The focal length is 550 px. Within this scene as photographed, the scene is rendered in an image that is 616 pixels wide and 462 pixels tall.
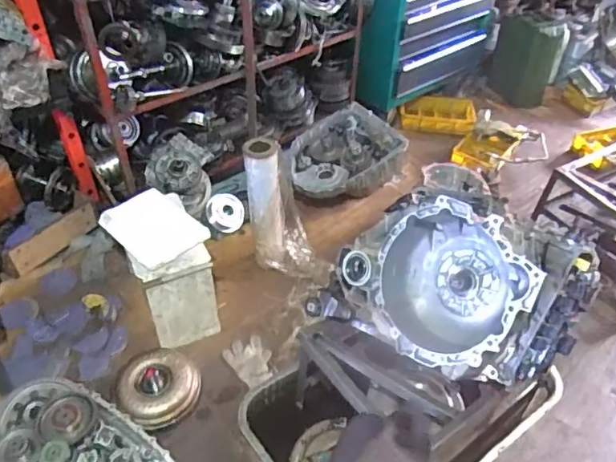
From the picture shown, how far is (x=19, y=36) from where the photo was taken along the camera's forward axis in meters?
1.627

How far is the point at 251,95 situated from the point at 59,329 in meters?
1.110

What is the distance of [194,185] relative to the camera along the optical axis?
6.541 ft

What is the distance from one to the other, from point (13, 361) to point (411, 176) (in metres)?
1.654

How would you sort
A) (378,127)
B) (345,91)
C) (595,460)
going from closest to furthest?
(595,460) → (378,127) → (345,91)

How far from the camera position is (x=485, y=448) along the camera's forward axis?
137.2 centimetres

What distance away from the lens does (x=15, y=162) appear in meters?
2.036

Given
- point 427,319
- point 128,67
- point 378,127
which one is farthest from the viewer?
point 378,127

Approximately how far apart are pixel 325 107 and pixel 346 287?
1350 millimetres

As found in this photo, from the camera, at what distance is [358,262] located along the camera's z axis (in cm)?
129.7

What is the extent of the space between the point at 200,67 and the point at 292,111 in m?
0.475

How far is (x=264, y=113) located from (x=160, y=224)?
32.41 inches

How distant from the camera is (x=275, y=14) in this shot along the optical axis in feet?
6.835

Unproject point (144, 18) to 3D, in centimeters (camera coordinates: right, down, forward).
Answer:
(-55.8, -72.5, 187.5)

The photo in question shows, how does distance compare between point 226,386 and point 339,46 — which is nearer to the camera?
point 226,386

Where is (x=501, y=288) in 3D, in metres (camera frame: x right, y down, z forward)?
(0.424, 0.125, 1.201)

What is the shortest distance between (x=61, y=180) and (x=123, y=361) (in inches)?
31.96

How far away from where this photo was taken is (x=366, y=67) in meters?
2.481

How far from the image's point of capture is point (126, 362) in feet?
5.304

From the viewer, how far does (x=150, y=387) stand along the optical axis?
155.7 centimetres

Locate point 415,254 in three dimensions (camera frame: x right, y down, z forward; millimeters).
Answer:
(257, 57, 1318)

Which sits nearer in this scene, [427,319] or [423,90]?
[427,319]

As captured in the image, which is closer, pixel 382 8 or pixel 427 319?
pixel 427 319
